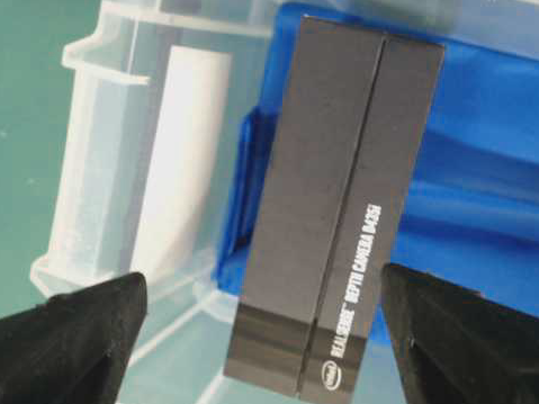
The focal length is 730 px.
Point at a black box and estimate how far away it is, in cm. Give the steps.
Position in the image: (360, 87)
Edge pixels: (283, 393), (374, 30)
Size in pixels = √((374 − 283)² + (393 − 30)²) = 374 px
Real size ≈ 13.8 cm
Distance from the camera = focal length × real size ÷ size in pixels = 730 × 13.8 ÷ 374 = 26.9 cm
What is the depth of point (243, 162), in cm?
33.6
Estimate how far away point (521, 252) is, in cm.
33.6
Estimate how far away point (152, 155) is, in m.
0.26
